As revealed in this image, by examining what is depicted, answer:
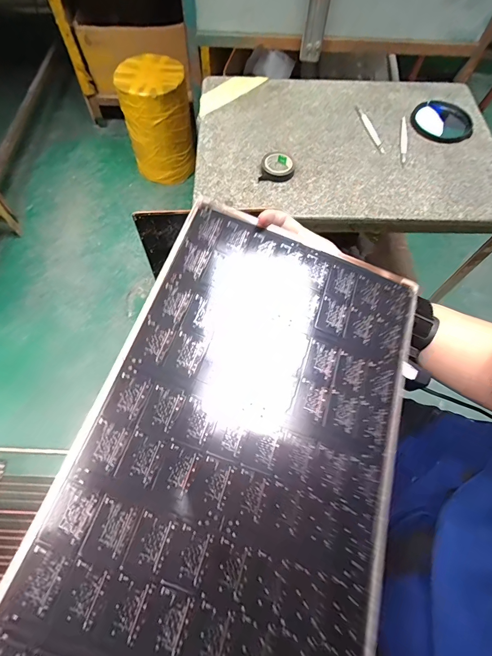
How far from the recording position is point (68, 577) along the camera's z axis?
220 millimetres

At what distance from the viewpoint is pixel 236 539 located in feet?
0.808

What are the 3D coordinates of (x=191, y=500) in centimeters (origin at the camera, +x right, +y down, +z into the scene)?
(-4.1, 13.0, 25.1)

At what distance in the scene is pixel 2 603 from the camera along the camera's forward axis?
0.210 metres

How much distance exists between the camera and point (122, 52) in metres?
1.120

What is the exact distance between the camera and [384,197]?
24.10 inches

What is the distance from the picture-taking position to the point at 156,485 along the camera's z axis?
251 millimetres

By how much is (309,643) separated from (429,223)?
2.061 ft

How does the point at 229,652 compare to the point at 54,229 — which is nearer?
the point at 229,652

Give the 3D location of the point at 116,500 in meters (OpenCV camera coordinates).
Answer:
(-0.094, 0.126, 0.243)

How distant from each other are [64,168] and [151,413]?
1.361 meters

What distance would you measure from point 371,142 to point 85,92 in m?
1.152

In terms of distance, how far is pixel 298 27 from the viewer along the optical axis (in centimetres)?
65.8

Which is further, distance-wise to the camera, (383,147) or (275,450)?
(383,147)

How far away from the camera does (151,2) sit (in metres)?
1.137

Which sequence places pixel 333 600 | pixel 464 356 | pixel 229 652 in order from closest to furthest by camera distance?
1. pixel 229 652
2. pixel 333 600
3. pixel 464 356

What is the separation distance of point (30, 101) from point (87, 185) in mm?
306

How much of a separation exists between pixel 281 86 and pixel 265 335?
0.683 metres

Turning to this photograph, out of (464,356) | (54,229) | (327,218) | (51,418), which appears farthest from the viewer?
(54,229)

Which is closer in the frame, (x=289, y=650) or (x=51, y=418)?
(x=289, y=650)

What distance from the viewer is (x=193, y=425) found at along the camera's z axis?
0.270m

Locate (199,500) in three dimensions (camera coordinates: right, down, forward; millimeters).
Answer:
(-35, 131, 252)

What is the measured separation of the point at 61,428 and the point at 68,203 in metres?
0.809
